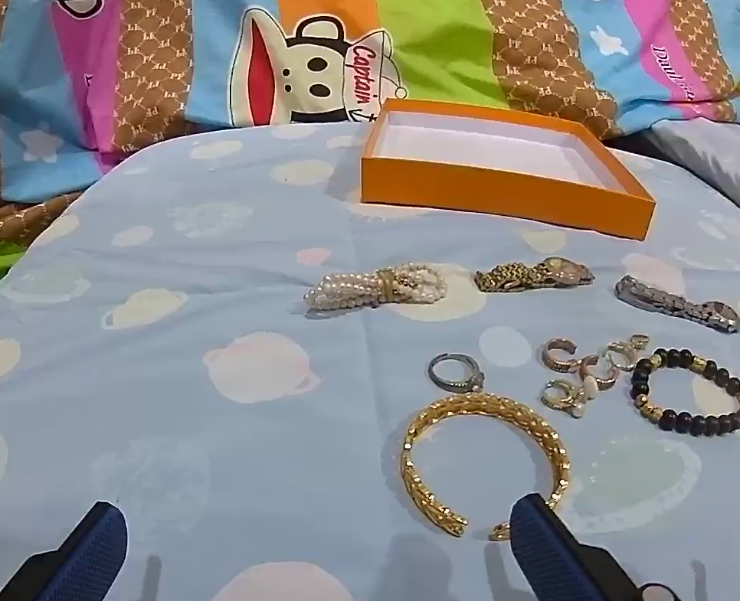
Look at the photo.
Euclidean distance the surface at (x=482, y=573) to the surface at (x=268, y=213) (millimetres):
253
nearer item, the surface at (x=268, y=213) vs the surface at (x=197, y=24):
surface at (x=268, y=213)
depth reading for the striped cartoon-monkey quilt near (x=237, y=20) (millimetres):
503
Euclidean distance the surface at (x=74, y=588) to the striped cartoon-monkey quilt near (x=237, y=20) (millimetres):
610
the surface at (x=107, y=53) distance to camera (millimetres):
524
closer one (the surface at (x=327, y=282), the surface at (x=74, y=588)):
surface at (x=74, y=588)
